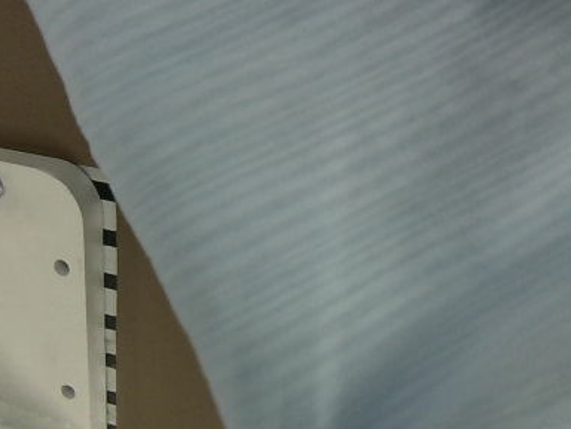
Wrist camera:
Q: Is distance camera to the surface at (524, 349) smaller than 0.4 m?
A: Yes.
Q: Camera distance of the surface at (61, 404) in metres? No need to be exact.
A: 0.30
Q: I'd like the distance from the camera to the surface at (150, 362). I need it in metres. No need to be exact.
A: 0.29
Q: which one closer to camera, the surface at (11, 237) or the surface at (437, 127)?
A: surface at (437, 127)
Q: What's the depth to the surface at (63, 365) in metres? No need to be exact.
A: 0.29
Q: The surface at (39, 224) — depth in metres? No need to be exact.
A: 0.27
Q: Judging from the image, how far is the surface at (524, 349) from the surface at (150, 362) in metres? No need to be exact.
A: 0.15
